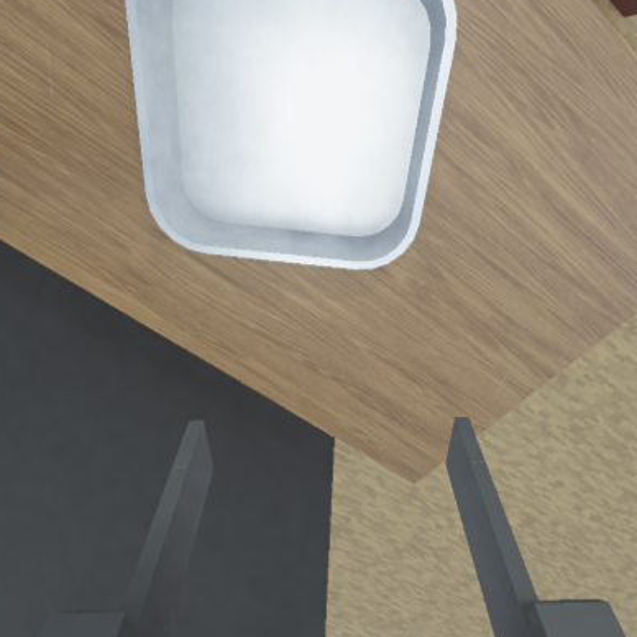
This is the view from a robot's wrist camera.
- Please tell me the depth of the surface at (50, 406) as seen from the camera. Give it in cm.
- 60.6 cm
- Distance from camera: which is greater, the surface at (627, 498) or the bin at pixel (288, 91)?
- the surface at (627, 498)
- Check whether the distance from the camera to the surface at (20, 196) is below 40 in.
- yep
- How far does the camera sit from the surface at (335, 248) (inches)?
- 15.6 in
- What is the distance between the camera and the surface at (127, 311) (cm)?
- 50.0 cm
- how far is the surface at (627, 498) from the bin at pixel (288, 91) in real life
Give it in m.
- 1.975 m
